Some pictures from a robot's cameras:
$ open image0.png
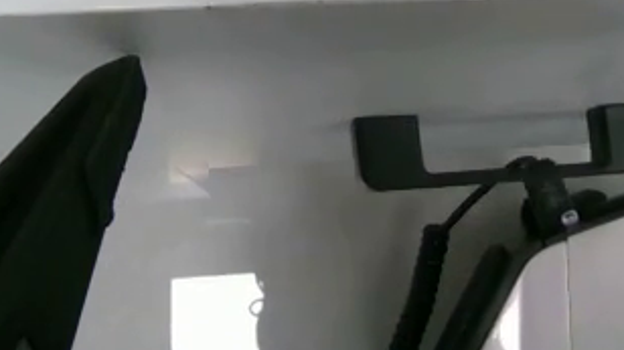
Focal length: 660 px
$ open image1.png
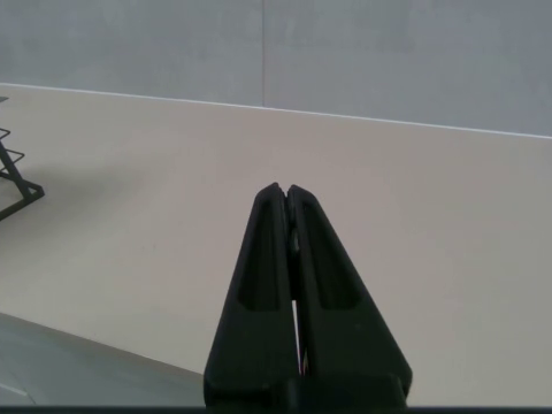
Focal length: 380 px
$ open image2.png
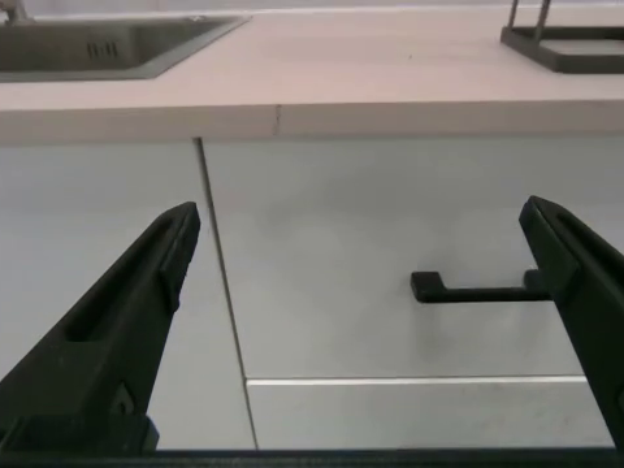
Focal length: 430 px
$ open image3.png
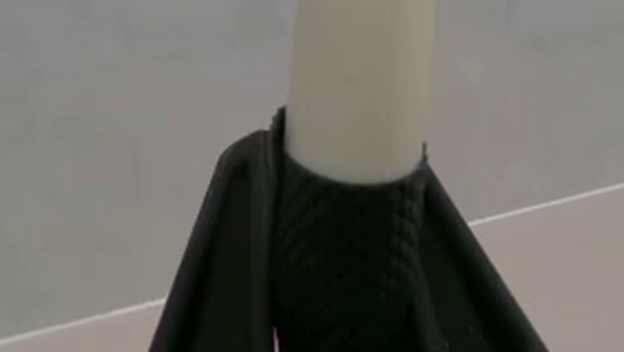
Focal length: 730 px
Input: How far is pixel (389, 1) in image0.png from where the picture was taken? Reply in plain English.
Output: Roughly 11.0 cm.
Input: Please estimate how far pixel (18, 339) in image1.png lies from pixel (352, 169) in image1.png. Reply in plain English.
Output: Approximately 44.9 cm.
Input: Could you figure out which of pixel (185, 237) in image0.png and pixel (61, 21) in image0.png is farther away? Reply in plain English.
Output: It would be pixel (185, 237) in image0.png.
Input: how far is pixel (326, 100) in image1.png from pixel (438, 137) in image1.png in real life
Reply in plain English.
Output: Around 23.9 cm, point to point.
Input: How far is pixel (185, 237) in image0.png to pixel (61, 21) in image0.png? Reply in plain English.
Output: Around 51.1 cm.
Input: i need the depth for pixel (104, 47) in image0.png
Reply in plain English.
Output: Somewhere near 12.2 cm.
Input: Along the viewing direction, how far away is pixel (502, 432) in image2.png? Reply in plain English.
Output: About 36.0 cm from the camera.
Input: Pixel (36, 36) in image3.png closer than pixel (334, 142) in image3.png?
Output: no
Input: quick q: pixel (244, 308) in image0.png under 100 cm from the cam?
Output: yes
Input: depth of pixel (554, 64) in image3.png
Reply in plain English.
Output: Looks like 70.5 cm.
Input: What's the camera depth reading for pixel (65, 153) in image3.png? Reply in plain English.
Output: I'd say 51.6 cm.
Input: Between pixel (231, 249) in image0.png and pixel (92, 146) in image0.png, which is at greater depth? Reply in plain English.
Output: Pixel (231, 249) in image0.png is the farther one.
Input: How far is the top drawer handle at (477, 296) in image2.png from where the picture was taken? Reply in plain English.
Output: I'd estimate 27.3 cm.
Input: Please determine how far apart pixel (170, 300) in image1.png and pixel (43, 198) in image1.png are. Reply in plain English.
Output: Roughly 27.5 cm in a straight line.
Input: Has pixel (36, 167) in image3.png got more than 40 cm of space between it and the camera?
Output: yes
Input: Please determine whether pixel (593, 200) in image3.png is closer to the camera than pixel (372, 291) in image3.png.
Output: no
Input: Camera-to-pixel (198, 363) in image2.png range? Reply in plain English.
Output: Somewhere near 32.3 cm.
